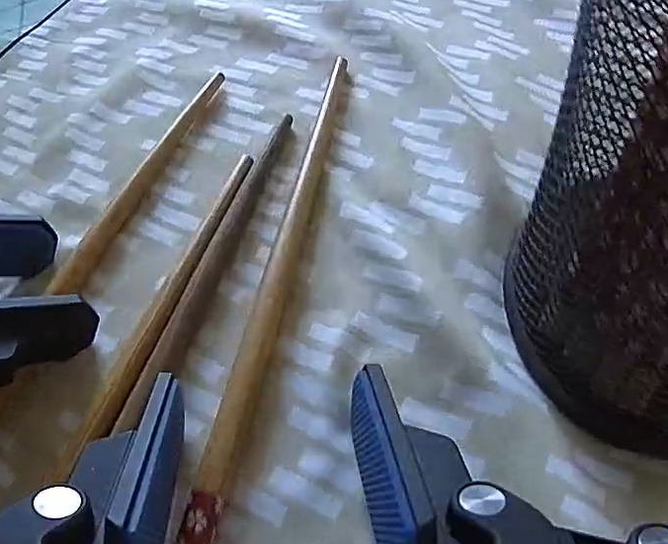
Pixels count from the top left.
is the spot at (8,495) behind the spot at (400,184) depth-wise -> No
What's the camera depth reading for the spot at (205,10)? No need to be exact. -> 22cm
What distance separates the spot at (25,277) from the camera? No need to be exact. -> 15cm
